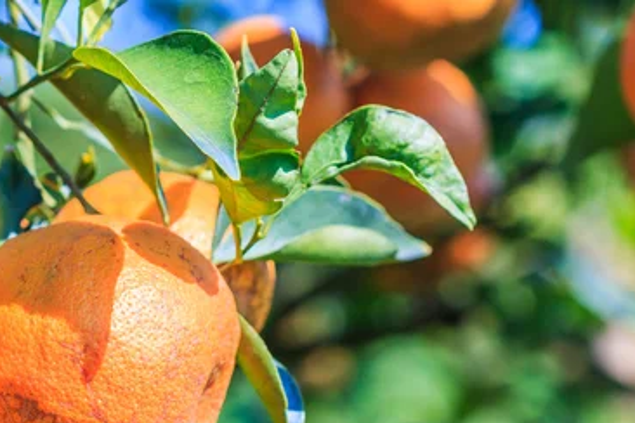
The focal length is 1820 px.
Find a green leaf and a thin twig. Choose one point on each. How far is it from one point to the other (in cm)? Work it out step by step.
Green leaf: at (328, 233), depth ≈ 45.4 cm
Thin twig: at (42, 151), depth ≈ 44.1 cm
Offset across the image ≈ 7.3 cm
Depth offset = 45.4 − 44.1 = 1.3 cm
Distance = √(offset across the image² + depth offset²) = √(7.3² + 1.3²) = 7.4 cm
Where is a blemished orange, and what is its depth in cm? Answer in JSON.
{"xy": [91, 373], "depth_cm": 39.0}
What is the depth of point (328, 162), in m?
0.405
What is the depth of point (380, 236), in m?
0.458
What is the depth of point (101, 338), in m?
0.390
